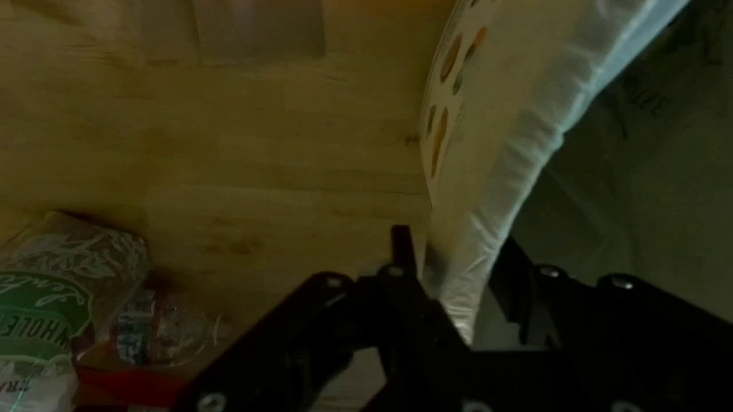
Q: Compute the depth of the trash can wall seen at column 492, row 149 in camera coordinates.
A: About 12.0 cm.
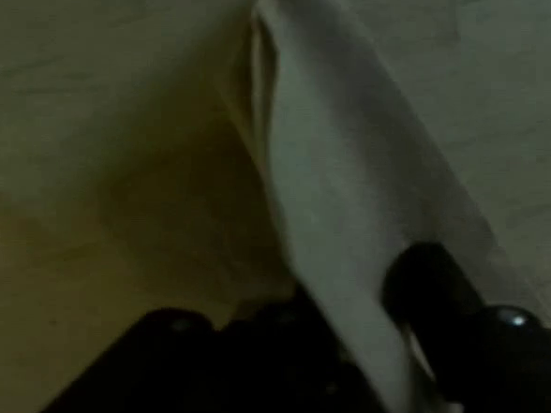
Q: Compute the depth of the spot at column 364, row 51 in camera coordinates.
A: About 14.0 cm.
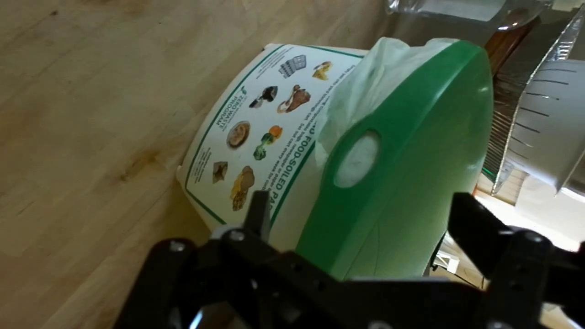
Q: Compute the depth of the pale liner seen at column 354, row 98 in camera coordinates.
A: About 25.7 cm.
